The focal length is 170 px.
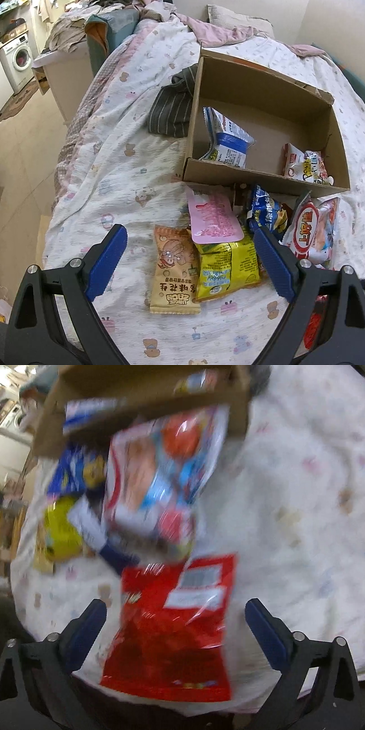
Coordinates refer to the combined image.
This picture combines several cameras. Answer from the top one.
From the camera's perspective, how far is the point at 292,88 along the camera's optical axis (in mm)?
230

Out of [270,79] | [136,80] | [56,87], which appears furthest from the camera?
[56,87]

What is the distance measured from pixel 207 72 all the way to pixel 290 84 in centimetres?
15.0

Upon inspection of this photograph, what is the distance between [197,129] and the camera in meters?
0.298

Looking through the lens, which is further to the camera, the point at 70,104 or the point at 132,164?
the point at 70,104

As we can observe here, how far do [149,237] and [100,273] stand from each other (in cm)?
14.6

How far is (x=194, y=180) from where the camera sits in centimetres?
24.8

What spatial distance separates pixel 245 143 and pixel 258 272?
17.5 cm

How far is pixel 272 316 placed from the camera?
15.9 cm

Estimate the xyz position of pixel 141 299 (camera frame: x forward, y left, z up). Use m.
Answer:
(0.171, 0.051, -0.141)

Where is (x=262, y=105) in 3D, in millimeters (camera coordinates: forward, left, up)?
(300, -162, 157)

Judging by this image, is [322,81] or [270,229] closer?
[270,229]

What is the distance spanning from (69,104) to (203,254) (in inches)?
36.52

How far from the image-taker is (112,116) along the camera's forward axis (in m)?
0.308

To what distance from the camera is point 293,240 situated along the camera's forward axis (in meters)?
0.186

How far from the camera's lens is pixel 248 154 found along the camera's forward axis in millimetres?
292

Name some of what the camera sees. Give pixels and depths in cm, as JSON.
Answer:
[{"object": "white packet", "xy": [307, 168], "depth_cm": 25.2}, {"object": "cardboard box", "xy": [259, 176], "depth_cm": 18.8}, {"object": "orange snack packet", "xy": [173, 271], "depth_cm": 18.0}]

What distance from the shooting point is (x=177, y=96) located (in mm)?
302
